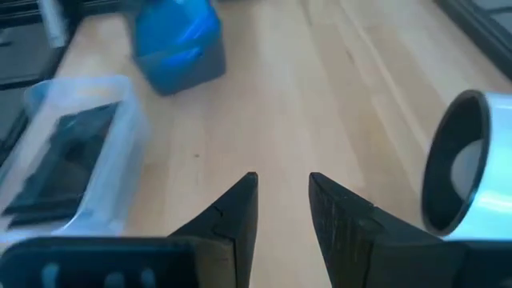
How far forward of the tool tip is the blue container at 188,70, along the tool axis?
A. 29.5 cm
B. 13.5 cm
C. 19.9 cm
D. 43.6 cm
A. 29.5 cm
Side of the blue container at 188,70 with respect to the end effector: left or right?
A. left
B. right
A. left
